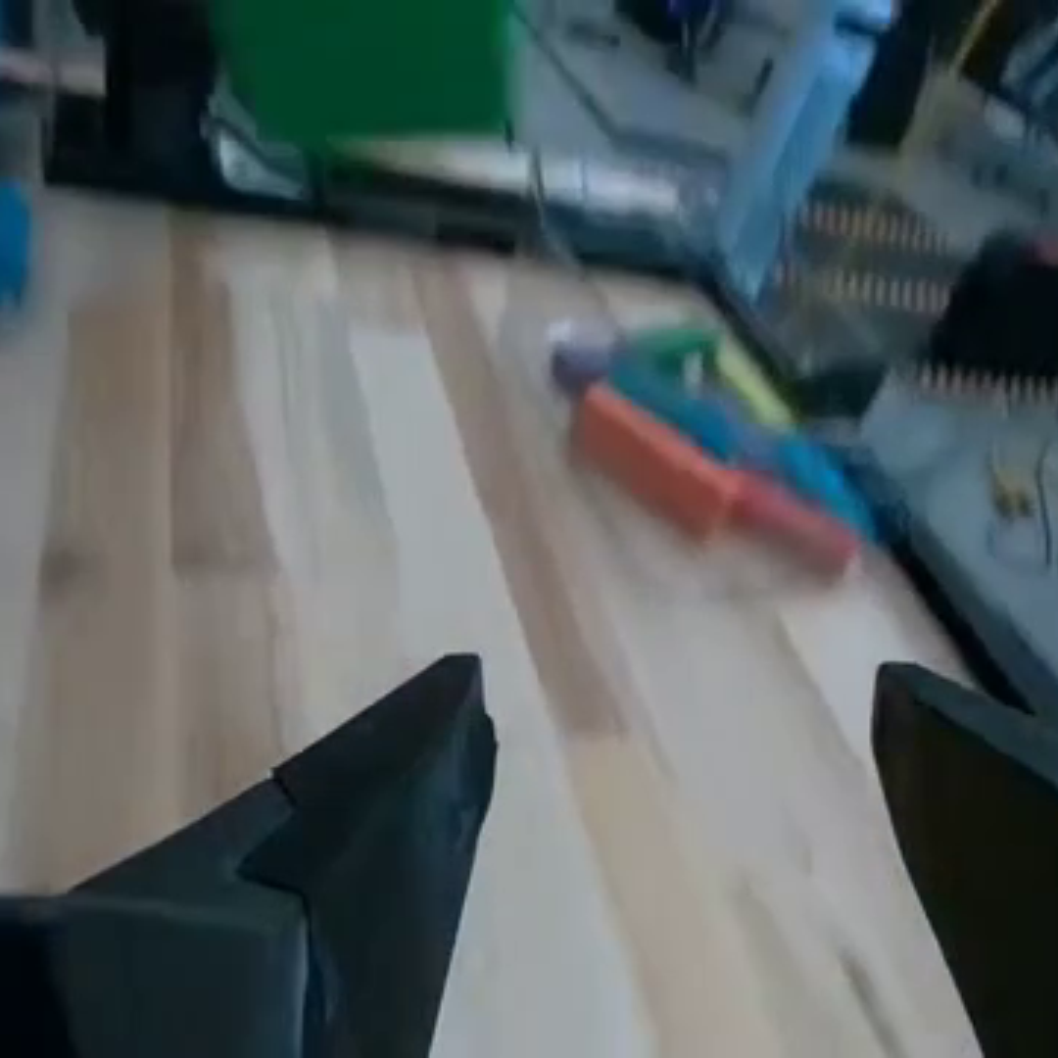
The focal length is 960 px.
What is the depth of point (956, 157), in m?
5.535
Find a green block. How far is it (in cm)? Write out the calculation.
Pixel: (380, 69)
Edges: (224, 73), (509, 73)
Apparent span = 509 - 224 = 285 px
Real span ≈ 3.0 cm
Depth = focal length × real span / apparent span = 960 × 3.0 / 285 = 10.1 cm
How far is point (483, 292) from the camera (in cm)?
59.3
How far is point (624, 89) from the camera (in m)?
4.180
